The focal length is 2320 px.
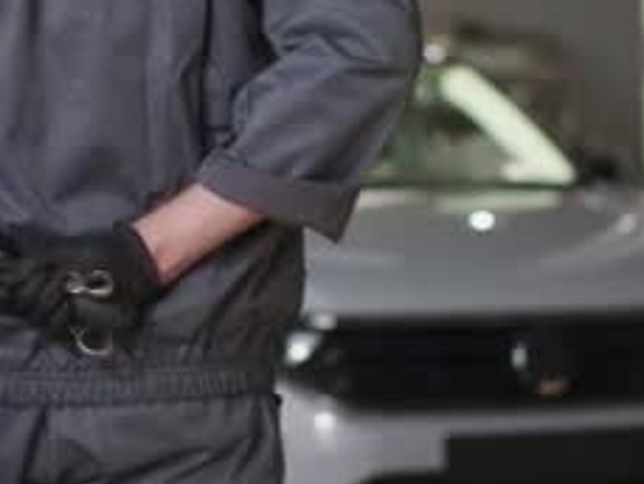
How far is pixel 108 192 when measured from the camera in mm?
2050

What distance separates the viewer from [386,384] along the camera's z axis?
15.6ft

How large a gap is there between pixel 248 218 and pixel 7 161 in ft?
0.74

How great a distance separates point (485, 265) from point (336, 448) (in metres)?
0.61

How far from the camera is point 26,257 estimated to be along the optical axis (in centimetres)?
202

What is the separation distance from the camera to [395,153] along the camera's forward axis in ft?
19.6

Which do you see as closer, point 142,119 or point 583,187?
point 142,119

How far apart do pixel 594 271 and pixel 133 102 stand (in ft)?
10.2

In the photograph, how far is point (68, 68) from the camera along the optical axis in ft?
6.70

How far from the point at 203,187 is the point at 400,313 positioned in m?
2.78

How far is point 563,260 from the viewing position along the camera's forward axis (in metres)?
5.06

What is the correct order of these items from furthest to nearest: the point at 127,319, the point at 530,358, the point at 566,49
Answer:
the point at 566,49 → the point at 530,358 → the point at 127,319

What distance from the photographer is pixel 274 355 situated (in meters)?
2.14

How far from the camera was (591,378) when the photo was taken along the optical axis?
485 centimetres

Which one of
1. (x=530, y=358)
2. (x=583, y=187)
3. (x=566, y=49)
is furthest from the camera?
(x=566, y=49)

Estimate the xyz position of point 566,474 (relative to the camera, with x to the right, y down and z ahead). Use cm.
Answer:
(49, 47, 470)

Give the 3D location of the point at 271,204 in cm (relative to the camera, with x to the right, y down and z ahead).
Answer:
(-4, -3, 200)

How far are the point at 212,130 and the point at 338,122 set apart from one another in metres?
0.14

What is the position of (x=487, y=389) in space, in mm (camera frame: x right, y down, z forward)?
(339, 302, 4779)

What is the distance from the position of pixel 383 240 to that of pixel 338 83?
3112mm

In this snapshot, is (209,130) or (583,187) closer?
(209,130)

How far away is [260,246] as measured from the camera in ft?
6.82

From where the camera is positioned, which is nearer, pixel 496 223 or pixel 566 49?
pixel 496 223
